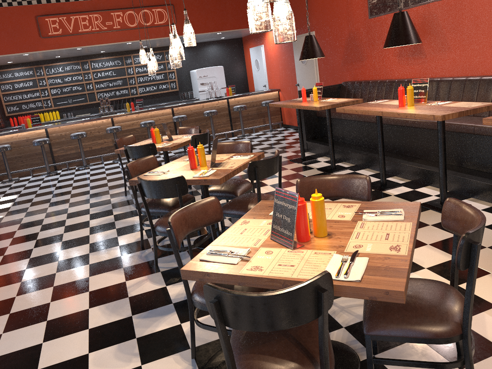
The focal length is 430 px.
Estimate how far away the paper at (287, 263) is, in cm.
185.3
